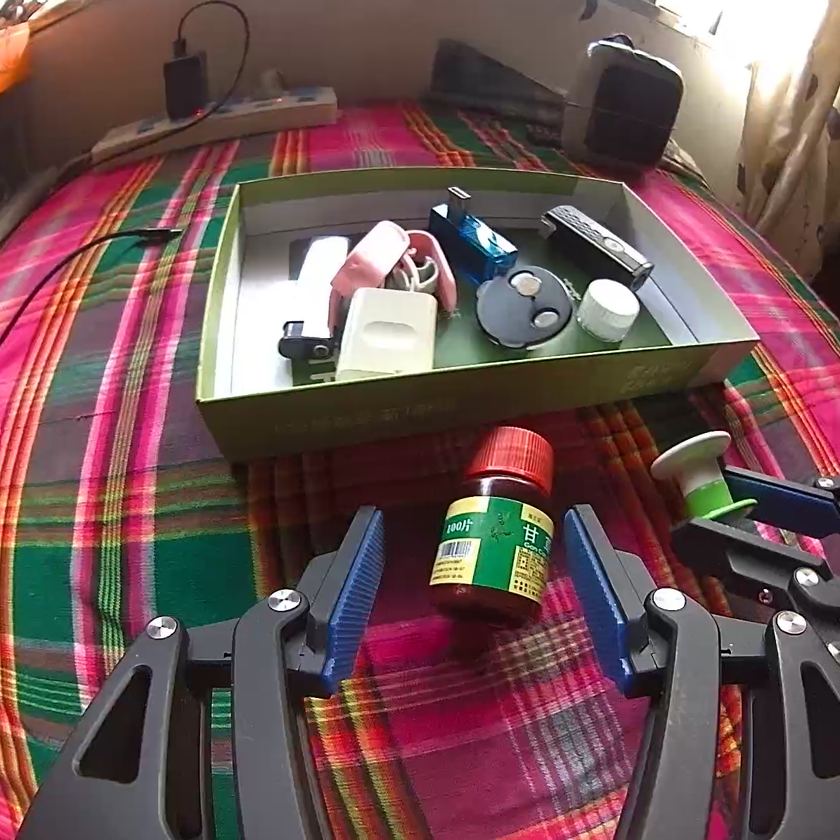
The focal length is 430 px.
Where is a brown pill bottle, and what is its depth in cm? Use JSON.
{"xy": [490, 562], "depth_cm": 10.2}
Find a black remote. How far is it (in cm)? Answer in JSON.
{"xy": [588, 242], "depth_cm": 21.8}
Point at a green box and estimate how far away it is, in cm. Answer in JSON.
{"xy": [256, 412], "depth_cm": 11.5}
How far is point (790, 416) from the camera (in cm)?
20.6
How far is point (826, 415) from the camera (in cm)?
21.6
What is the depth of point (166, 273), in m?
0.181
